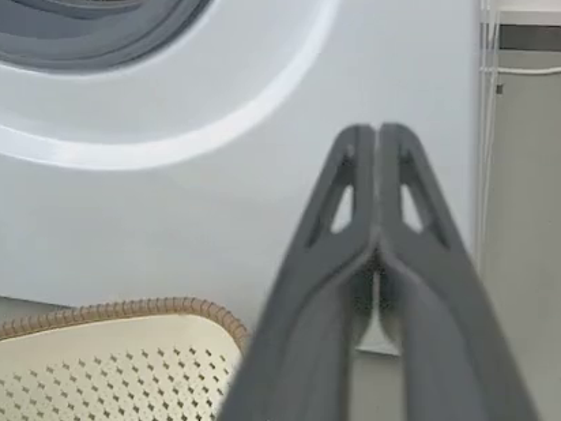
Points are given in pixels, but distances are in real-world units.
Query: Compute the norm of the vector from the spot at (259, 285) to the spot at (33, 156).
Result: roughly 22.1 cm
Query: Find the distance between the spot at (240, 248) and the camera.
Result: About 58.8 cm.
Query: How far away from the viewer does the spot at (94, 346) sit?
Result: Depth: 59.4 cm.
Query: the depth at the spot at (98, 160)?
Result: Depth: 56.8 cm.
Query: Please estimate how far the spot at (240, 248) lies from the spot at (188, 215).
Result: It comes to 5.2 cm.
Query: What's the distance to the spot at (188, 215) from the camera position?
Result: Estimated at 57.7 cm.
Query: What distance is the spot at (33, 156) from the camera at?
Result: About 58.6 cm from the camera.
